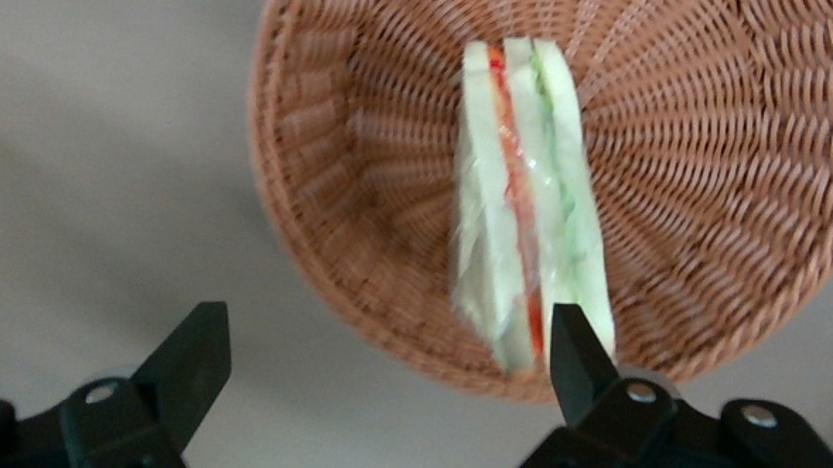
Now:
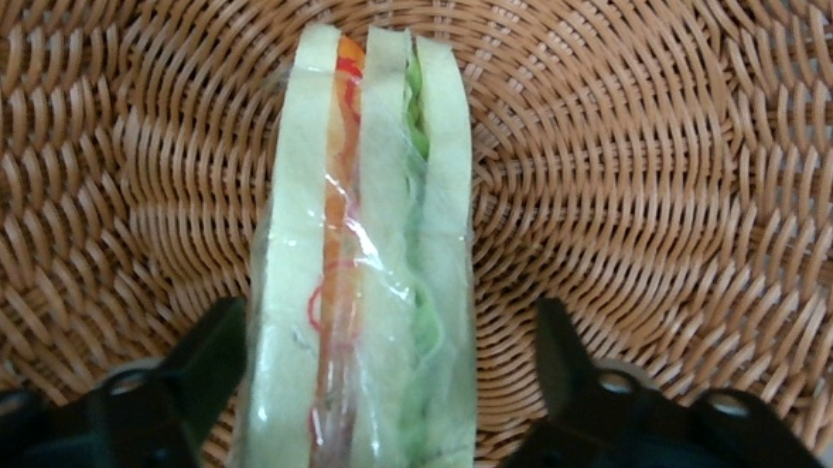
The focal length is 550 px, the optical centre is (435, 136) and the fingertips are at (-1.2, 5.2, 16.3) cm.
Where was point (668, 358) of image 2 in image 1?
[731, 227]
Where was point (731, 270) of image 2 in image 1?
[768, 160]
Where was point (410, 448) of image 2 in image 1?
[569, 254]
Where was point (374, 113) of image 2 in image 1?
[517, 90]
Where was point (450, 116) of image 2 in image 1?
[562, 84]
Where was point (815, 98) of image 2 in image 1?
[802, 35]
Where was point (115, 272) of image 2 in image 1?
[361, 212]
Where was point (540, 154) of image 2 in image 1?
[621, 99]
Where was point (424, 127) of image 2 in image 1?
[547, 93]
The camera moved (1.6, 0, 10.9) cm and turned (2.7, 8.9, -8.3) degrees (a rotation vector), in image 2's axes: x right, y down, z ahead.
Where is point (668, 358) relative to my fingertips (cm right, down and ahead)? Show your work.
Match in image 1: (731, 227)
Lens distortion: small
With the camera's turn undone = (731, 227) rotated by (-2.7, -8.9, 8.3) degrees = (614, 281)
Disparity in y = 281 - 358 = -77 px
Pixels from centre = 281 - 136 = 145 px
Depth = (focal length * move down - pixels from centre * move ahead) / disparity = (550 * 0 - 145 * 10.9) / (-77) = (0 - 1580.5) / (-77) = -1580.5 / (-77) = 20.5 cm
Right of the camera: about 8.8 cm
Down from the camera: about 8.4 cm
Offset = (right, down, depth) - fingertips = (8.8, 8.4, 20.5) - (-1.2, 5.2, 16.3) = (10.0, 3.2, 4.2) cm
Would closing now pinch that exact spot? no
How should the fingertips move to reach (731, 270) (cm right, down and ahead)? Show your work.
Match in image 1: (768, 160)
Lens distortion: small
With the camera's turn undone = (768, 160) rotated by (-2.7, -8.9, 8.3) degrees = (654, 222)
Disparity in x = 654 - 731 = -77 px
Pixels from centre = 654 - 435 = 219 px
Depth = (focal length * move right - pixels from centre * move ahead) / disparity = (550 * 1.6 - 219 * 10.9) / (-77) = (880 - 2387.1) / (-77) = -1507.1 / (-77) = 19.6 cm
Right of the camera: about 10.7 cm
Down from the camera: about 4.8 cm
Offset = (right, down, depth) - fingertips = (10.7, 4.8, 19.6) - (-1.2, 5.2, 16.3) = (11.9, -0.4, 3.3) cm
Would closing now pinch that exact spot? no
